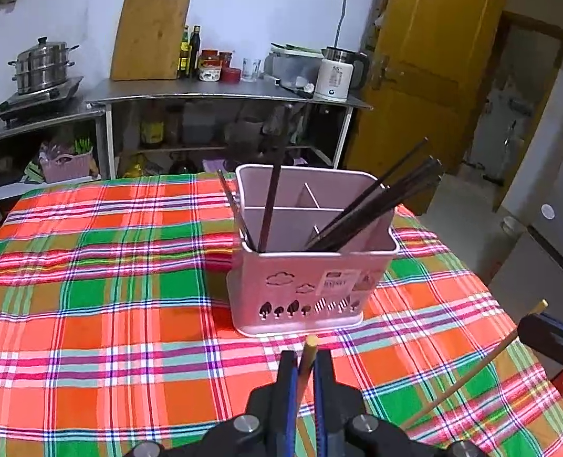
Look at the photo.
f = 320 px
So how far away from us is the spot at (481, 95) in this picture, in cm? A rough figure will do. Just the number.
268
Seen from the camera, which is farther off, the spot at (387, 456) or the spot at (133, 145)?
spot at (133, 145)
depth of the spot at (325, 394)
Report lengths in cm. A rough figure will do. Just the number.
8
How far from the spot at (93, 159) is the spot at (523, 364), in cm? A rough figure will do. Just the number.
138
